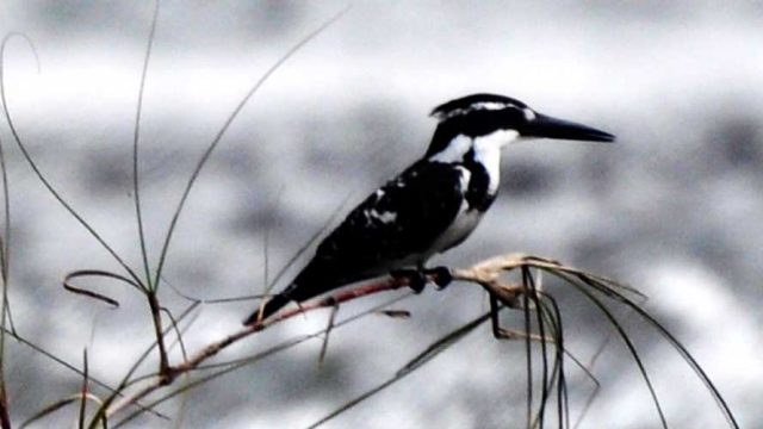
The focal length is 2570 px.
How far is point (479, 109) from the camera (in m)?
1.669
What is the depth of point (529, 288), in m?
1.354
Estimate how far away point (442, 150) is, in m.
1.713
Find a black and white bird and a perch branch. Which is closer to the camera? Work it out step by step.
Black and white bird: pixel (427, 198), depth ≈ 167.2 cm
Perch branch: pixel (340, 297), depth ≈ 134.9 cm
Compare the depths: 134.9 < 167.2
Closer: perch branch
